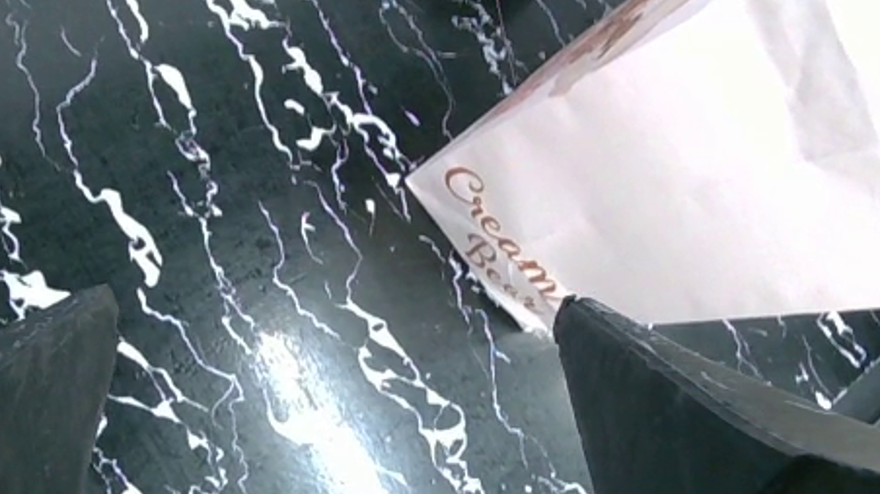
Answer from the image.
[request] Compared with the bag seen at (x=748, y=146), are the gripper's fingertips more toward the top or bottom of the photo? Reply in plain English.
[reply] The gripper's fingertips are nearer the bottom of the photo than the bag seen at (x=748, y=146).
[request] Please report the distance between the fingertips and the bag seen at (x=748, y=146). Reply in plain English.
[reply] From the end effector fingertips to the bag it is 6.3 in.
